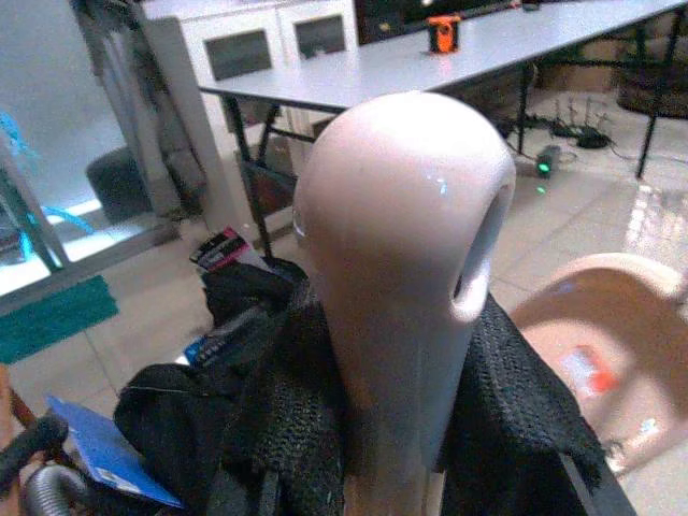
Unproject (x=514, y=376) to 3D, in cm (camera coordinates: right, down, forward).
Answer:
(2.3, 1.6, 6.0)

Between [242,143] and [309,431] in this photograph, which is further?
[242,143]

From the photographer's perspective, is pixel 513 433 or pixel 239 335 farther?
pixel 239 335

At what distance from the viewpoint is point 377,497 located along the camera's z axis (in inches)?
3.10

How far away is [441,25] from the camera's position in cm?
103.5

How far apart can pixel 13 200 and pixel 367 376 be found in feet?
6.25

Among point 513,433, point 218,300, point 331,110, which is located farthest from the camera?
point 218,300

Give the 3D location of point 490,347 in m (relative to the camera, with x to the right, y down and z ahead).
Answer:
(0.021, 0.013, 0.063)

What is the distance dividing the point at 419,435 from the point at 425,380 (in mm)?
12

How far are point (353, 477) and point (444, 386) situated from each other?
0.093ft

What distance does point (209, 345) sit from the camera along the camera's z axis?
838mm

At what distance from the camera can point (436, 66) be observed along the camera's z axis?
0.92 metres

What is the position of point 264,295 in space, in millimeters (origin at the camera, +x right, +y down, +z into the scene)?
(-176, 76, 928)

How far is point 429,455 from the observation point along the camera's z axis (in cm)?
7.0

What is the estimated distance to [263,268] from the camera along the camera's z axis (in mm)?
987

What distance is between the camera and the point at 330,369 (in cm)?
6.2

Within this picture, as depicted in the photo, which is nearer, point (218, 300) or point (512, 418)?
point (512, 418)

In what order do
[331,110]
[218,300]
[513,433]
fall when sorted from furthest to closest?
[218,300] > [331,110] > [513,433]

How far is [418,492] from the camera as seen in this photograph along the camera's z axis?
0.251ft

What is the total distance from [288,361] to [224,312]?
930 mm

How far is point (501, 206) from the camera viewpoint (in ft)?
0.21

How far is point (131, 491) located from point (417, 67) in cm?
90.7

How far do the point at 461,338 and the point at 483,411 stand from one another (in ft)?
0.04
